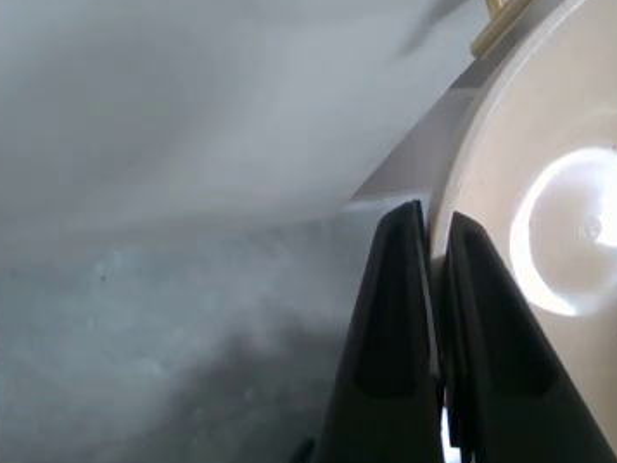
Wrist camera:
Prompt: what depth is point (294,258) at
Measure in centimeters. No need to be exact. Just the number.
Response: 86

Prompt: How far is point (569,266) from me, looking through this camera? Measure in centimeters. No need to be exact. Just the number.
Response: 17

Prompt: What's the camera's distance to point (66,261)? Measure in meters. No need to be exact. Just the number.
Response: 0.78

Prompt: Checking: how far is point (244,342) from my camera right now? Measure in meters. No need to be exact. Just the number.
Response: 0.82

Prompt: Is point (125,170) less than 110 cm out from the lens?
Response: Yes

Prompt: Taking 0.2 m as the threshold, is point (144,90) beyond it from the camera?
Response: Yes

